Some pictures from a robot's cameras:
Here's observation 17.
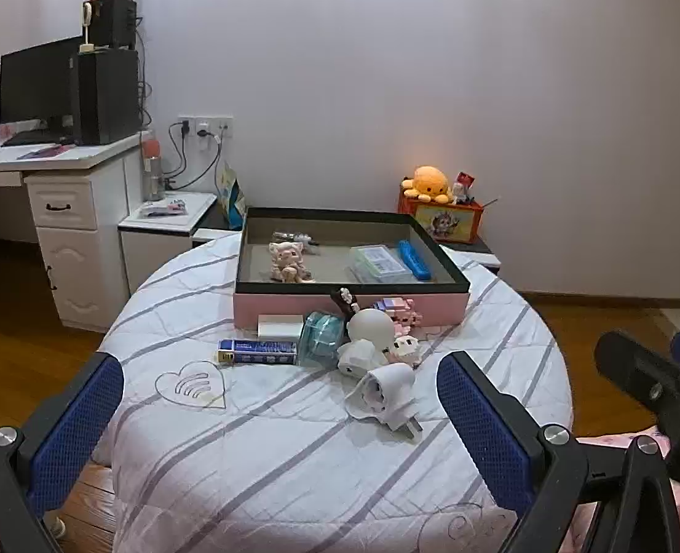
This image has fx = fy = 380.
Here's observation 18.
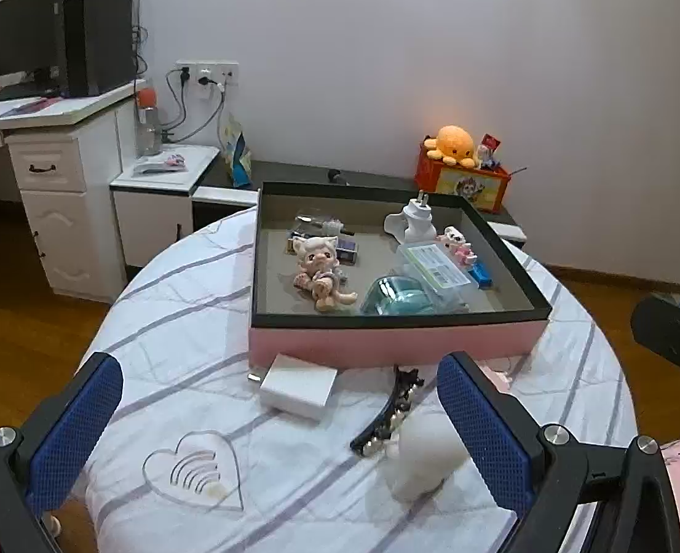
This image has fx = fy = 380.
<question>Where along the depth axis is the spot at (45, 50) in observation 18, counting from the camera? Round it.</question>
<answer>91 cm</answer>
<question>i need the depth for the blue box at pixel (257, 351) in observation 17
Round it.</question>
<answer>36 cm</answer>
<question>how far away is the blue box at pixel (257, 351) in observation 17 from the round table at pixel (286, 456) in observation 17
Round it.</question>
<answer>12 cm</answer>
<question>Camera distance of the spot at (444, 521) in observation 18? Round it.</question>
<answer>21 cm</answer>
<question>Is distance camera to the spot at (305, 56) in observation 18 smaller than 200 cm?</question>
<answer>yes</answer>
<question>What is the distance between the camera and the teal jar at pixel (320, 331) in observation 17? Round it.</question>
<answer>37 cm</answer>
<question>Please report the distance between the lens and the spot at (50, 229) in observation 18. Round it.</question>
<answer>99 cm</answer>
